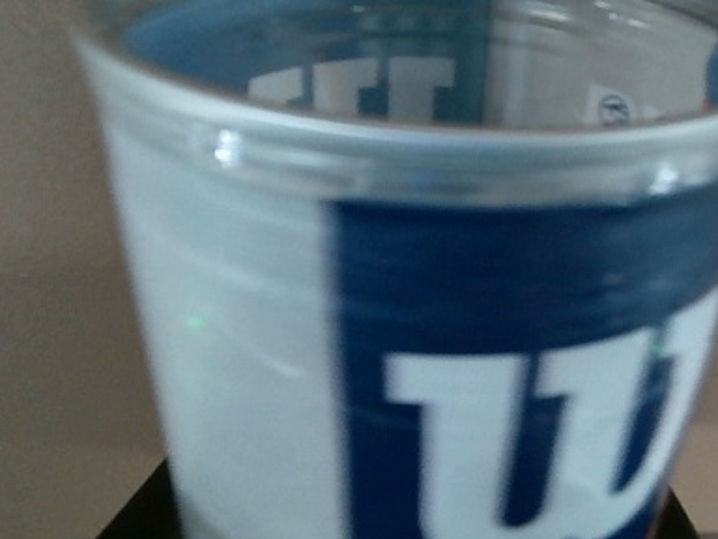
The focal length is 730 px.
Prompt: Estimate the sideways and vertical offset of the can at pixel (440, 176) from the gripper's line of sight. [millimeters] No need to be exact. Use signs: + is left and down.
Response: [-8, -71]

